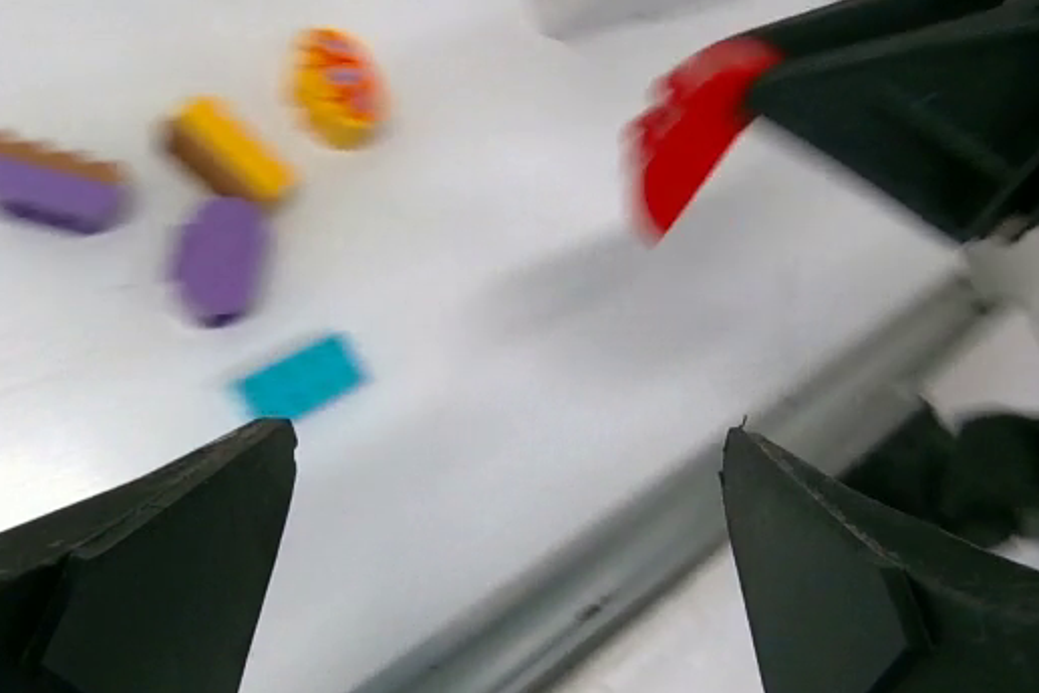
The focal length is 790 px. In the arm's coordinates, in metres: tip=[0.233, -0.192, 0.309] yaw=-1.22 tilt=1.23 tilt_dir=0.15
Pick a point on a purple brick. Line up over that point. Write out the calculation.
Purple brick: pixel (220, 260)
Spot straight below the gripper: (244, 533)
Gap right in the image ~ -0.031 m
Gap up in the image ~ 0.130 m
Image right, in the arm's axes = (cos(yaw), sin(yaw)) = (cos(-1.22), sin(-1.22)) = (0.344, -0.939)
Image up, in the arm's axes = (-sin(yaw), cos(yaw)) = (0.939, 0.344)
Move = gap right * image right + gap up * image up = -0.031 * (0.344, -0.939) + 0.130 * (0.939, 0.344) = (0.111, 0.074) m
Target = tip + move = (0.233, -0.192) + (0.111, 0.074) = (0.344, -0.118) m
Distance to move = sqrt(0.111**2 + 0.074**2) = 0.133 m
Already lined up (within 0.02 m)? 0.133 >= 0.02, so no
